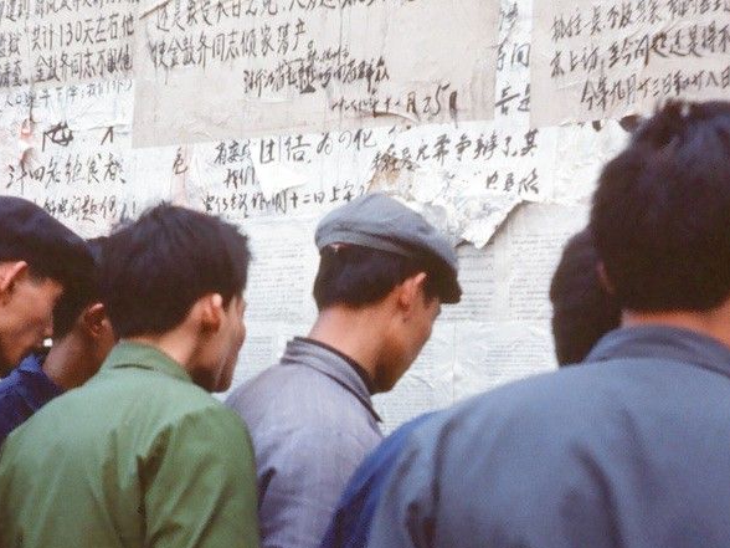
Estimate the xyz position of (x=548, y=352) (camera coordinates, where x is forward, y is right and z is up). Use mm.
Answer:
(3121, 376, -161)

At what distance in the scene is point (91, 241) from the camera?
3230 mm

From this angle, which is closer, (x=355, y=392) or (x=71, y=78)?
(x=355, y=392)

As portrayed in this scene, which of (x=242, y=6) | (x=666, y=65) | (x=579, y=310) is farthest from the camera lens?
(x=242, y=6)

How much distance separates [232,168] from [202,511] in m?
1.62

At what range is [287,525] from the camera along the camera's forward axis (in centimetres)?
224

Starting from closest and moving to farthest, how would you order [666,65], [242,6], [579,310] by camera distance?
[579,310] < [666,65] < [242,6]

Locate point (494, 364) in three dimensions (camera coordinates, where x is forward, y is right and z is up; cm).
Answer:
(319, 27, -19)

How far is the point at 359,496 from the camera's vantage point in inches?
80.0

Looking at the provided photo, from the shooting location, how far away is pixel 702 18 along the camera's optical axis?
2.96 metres

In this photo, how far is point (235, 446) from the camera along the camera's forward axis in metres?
2.21

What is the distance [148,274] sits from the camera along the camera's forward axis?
8.01 ft

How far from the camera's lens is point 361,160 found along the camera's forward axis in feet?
11.2

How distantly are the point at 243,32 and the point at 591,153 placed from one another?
3.34 feet

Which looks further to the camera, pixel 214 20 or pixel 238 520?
pixel 214 20

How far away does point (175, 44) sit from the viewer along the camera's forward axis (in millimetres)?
3817

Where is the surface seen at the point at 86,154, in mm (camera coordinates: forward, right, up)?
(3973, -747, 321)

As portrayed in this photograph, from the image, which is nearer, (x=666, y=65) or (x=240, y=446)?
(x=240, y=446)

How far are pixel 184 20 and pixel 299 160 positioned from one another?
1.86 ft

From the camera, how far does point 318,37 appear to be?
11.6ft

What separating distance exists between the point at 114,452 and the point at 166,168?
1.69 m

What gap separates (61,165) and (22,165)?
0.50ft

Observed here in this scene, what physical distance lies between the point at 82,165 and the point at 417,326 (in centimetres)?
166
